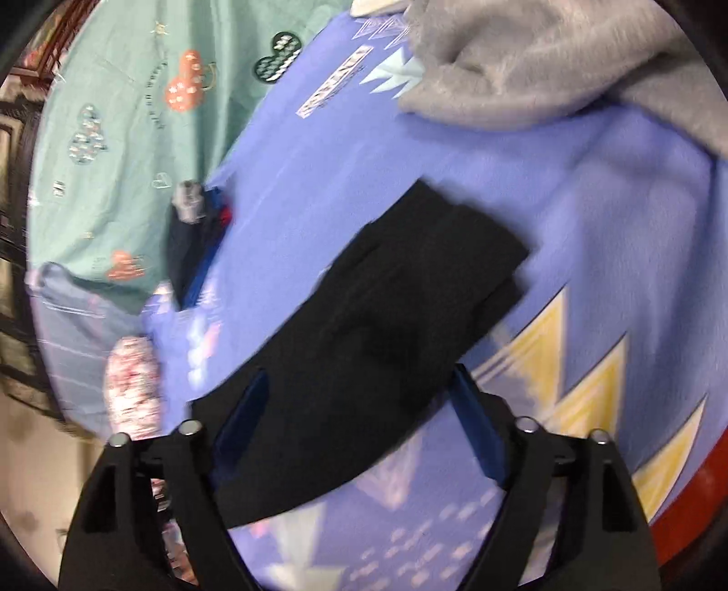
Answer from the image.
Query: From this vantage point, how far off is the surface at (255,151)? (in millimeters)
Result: 483
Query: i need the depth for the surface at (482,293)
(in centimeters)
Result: 12.9
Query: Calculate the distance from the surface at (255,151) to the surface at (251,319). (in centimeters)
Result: 35.3
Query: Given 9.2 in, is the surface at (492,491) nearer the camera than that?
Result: Yes
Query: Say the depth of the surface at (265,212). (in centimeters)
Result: 39.9
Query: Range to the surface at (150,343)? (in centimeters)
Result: 79.7
